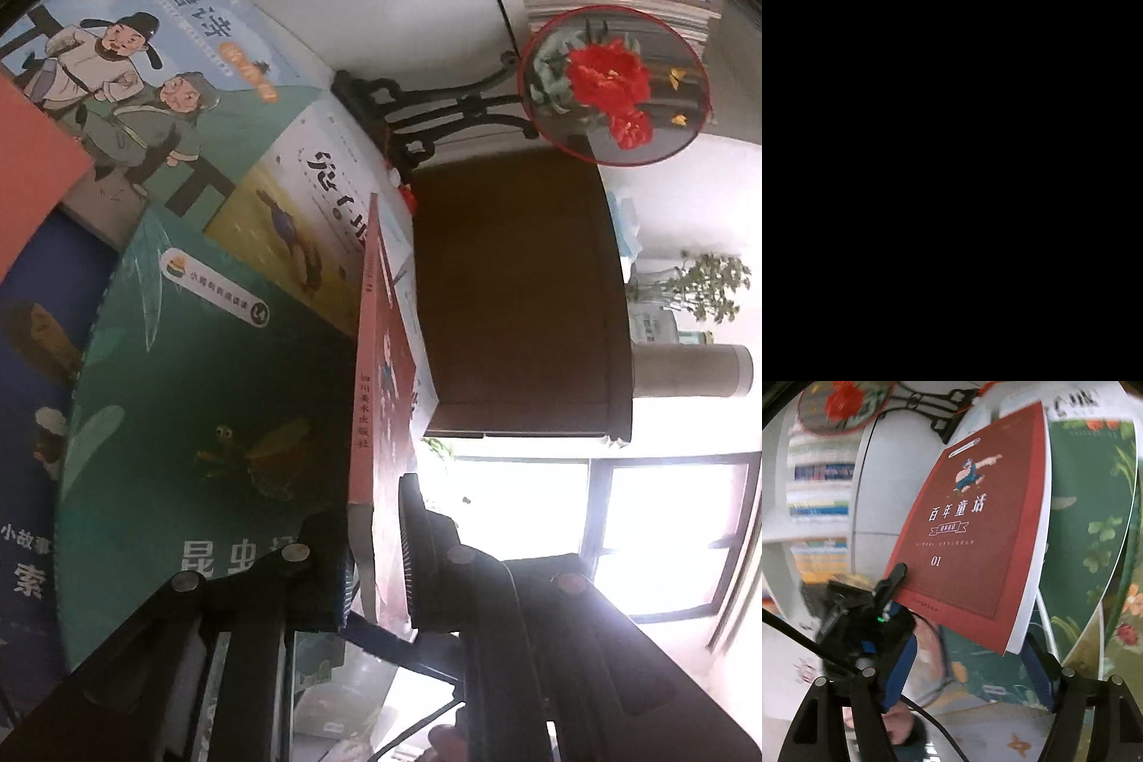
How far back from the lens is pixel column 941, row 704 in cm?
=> about 31.0 centimetres
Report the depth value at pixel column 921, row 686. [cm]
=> about 42.6 centimetres
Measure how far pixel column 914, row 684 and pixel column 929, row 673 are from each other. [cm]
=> about 19.4 centimetres
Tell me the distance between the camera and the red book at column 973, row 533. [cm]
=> about 12.5 centimetres
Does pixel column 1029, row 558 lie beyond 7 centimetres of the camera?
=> yes
